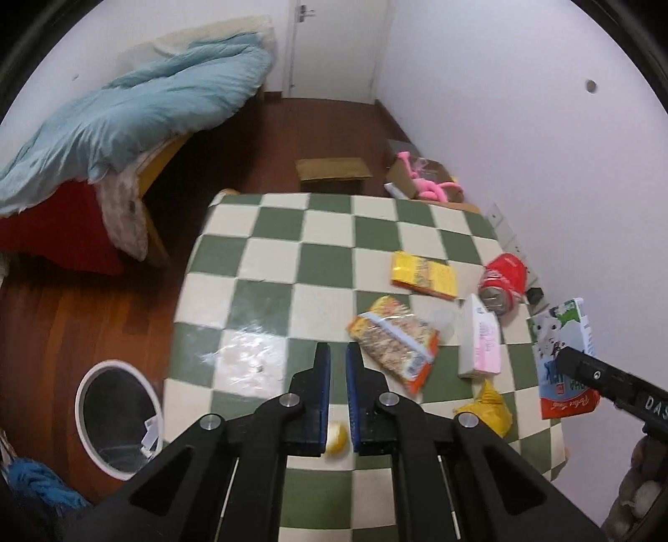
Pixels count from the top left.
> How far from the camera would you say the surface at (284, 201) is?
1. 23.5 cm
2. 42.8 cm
2
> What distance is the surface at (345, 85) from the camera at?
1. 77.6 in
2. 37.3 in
1
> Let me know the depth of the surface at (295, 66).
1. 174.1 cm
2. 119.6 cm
1
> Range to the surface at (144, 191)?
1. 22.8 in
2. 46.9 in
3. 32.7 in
1
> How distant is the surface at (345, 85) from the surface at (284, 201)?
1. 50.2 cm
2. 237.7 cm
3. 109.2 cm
2
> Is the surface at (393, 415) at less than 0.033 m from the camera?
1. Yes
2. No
2
